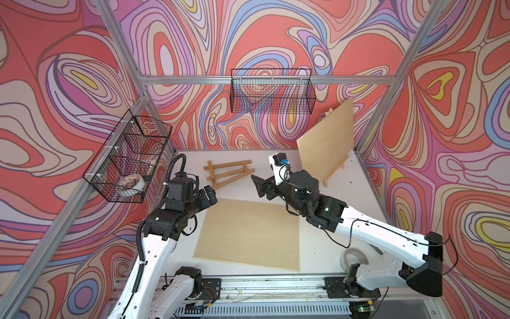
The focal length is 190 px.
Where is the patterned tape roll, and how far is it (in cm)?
(136, 181), 72.8 cm
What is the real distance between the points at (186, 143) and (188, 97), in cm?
31.4
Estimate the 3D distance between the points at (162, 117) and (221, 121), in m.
0.33
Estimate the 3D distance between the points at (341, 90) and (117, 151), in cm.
103.6
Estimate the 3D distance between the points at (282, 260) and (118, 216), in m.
0.70
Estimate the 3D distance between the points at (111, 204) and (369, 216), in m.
0.88
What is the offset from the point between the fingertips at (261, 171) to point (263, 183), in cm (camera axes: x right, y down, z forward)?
0.5, 3.5, -9.2
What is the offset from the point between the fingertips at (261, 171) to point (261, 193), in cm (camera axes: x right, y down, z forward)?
-0.2, 6.5, -7.6
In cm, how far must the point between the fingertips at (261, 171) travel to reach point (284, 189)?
13.2
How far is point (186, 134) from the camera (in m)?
1.18
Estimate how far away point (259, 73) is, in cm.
91.7
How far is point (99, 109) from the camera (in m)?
0.70
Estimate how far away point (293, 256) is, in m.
0.82
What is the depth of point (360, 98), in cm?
100.6
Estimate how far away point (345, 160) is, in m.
1.07
